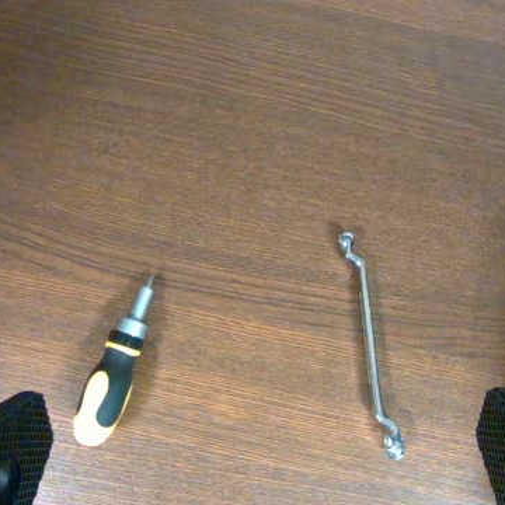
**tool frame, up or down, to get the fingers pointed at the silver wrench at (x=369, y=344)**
For pointing at the silver wrench at (x=369, y=344), the required vertical shift in the gripper frame is down.

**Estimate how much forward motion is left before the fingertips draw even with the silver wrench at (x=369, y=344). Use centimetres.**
Counting only the direction the gripper points, the silver wrench at (x=369, y=344) is ahead of the jaw tips by 19.7 cm.

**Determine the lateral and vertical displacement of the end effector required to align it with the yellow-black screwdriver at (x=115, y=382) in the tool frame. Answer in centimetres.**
In the gripper's own frame, pointing the fingers straight at the yellow-black screwdriver at (x=115, y=382) calls for a shift of 10.0 cm to the left and 13.6 cm down.

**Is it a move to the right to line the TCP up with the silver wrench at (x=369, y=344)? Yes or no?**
Yes.

